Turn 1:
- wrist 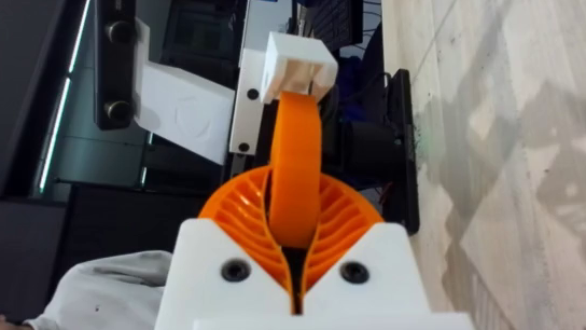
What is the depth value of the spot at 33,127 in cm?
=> 224.5
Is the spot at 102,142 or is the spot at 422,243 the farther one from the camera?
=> spot at 102,142
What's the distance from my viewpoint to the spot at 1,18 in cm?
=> 228.9
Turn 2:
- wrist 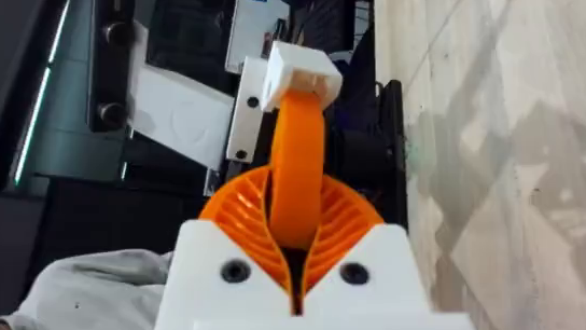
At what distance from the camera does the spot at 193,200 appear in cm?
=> 174.9
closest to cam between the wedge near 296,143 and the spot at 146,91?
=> wedge near 296,143
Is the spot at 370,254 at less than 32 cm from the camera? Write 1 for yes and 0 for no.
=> 1
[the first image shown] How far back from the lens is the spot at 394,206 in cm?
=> 42.7
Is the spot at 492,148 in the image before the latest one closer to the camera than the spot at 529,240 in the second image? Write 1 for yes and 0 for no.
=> 0
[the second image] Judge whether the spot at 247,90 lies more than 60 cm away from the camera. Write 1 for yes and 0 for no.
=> 0
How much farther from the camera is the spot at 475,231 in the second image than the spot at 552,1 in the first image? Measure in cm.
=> 4.2
